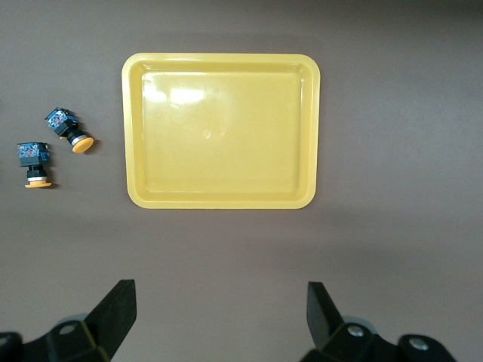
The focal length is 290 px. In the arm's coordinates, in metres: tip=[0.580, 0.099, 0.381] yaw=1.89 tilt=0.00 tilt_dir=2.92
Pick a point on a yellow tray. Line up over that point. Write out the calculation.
Yellow tray: at (220, 126)
Going straight down, the gripper lands at: (235, 190)
Gap right in the picture ≈ -0.025 m
Gap up in the picture ≈ 0.119 m
Picture right, in the arm's axes = (cos(yaw), sin(yaw)) = (cos(1.89), sin(1.89)) = (-0.314, 0.949)
Picture up, in the arm's axes = (-sin(yaw), cos(yaw)) = (-0.949, -0.314)
Move = gap right · picture right + gap up · picture up = -0.025 · (-0.314, 0.949) + 0.119 · (-0.949, -0.314) = (-0.105, -0.061) m
Target = tip + move = (0.580, 0.099) + (-0.105, -0.061) = (0.475, 0.038) m
Distance to move = √((-0.105)² + (-0.061)²) = 0.121 m
Lined up already (within 0.02 m)? 0.121 ≥ 0.02, so no
